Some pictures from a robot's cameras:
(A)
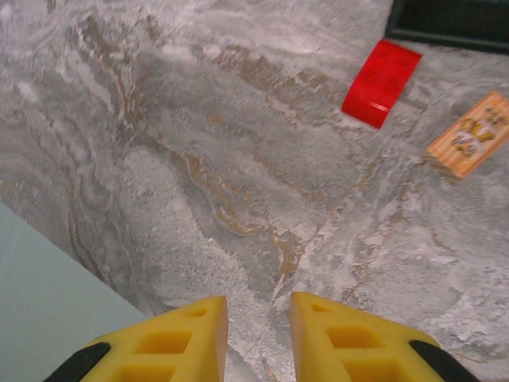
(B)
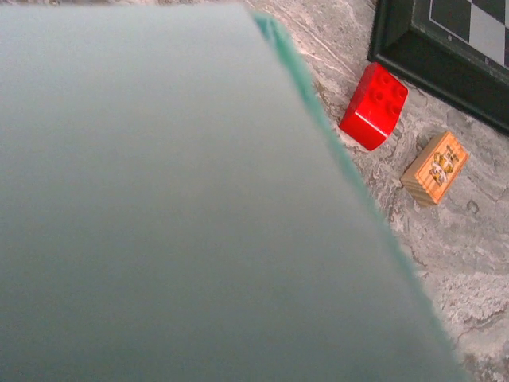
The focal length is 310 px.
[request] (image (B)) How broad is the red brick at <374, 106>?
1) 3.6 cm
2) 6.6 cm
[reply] 1
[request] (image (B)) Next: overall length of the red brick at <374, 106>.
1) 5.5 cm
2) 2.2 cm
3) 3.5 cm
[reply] 1
